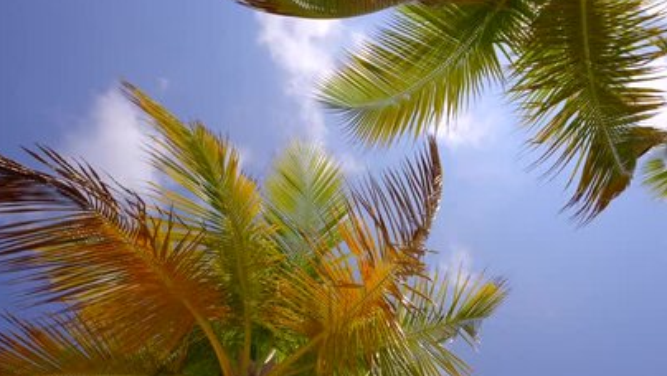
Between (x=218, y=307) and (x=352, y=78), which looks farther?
(x=352, y=78)

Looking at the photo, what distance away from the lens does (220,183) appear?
678cm

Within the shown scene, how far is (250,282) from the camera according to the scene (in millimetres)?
7001

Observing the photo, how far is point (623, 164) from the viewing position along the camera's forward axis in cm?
680

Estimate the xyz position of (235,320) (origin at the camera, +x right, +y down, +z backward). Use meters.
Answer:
(-0.96, 1.31, -7.44)

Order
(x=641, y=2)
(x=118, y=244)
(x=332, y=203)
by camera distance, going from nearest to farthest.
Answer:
(x=118, y=244)
(x=641, y=2)
(x=332, y=203)

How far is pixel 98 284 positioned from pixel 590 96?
4.67 metres

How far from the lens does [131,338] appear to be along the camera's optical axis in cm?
628

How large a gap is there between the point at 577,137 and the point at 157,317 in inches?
166

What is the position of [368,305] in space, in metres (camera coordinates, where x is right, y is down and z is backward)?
(0.30, 0.98, -6.23)

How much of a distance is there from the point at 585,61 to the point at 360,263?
2.94 meters

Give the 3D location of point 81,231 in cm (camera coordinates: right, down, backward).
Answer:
(-182, 32, -558)

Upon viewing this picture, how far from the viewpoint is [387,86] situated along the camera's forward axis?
8.07m

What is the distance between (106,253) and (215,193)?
1.31 metres

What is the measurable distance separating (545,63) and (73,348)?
5.01 m

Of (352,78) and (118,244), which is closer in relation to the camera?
(118,244)

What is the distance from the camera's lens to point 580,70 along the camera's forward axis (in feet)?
23.1

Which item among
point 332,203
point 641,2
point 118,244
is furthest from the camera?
point 332,203

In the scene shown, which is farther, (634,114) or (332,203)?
(332,203)

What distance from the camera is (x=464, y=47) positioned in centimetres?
808

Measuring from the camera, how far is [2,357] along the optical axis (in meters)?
6.07

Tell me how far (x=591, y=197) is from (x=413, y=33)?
257cm

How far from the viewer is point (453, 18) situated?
7923mm
